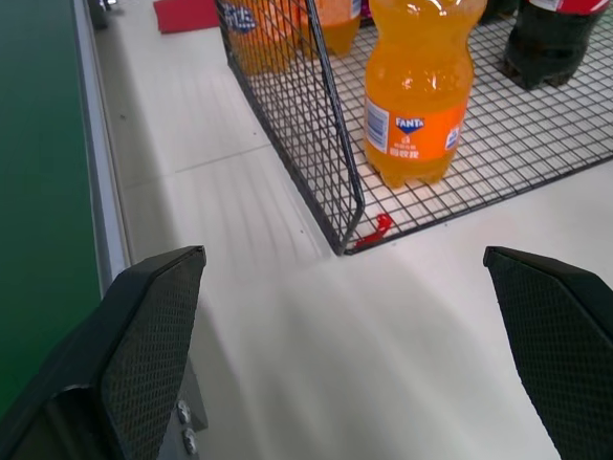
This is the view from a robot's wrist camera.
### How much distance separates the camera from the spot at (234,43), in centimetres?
around 37 cm

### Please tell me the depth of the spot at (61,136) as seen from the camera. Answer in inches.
around 9 in

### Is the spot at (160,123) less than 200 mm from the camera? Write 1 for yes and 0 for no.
0

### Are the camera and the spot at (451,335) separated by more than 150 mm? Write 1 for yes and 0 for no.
1

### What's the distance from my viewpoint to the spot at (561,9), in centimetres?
around 30 cm

